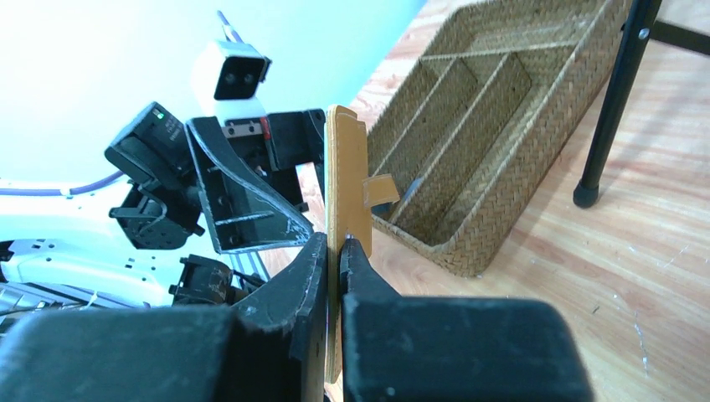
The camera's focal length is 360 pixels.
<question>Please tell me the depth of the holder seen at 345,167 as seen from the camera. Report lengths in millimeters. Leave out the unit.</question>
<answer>127</answer>
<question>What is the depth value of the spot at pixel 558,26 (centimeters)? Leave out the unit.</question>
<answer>45.7</answer>
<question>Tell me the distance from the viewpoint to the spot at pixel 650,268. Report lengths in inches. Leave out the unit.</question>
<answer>10.4</answer>
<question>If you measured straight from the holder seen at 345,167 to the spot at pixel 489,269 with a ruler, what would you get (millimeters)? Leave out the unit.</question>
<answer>277</answer>
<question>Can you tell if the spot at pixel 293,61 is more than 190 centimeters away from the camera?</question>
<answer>no</answer>
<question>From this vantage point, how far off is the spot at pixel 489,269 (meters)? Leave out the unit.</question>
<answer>0.354</answer>
